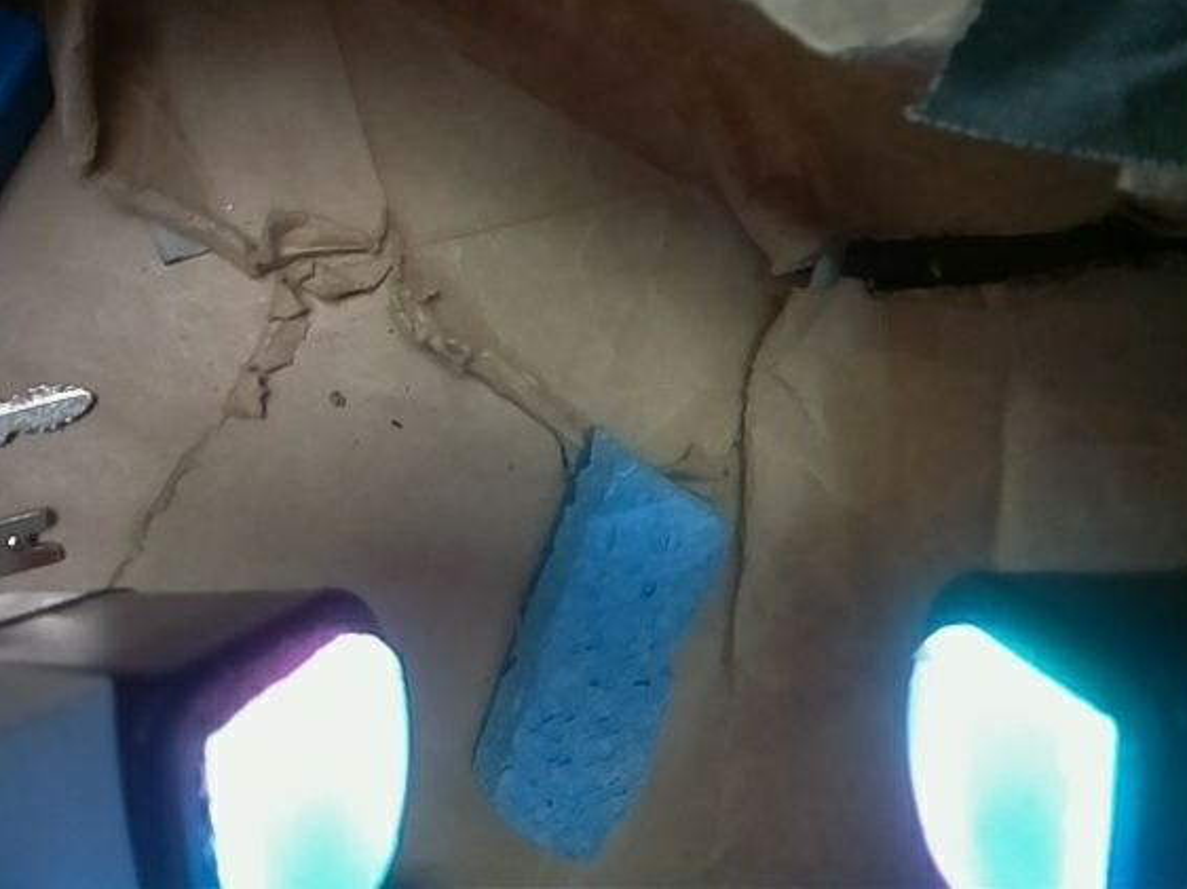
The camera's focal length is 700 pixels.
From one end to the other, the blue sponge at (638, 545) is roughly 0.07 meters.
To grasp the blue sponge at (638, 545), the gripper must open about 0.03 meters.
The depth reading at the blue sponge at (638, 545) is 0.12 meters.
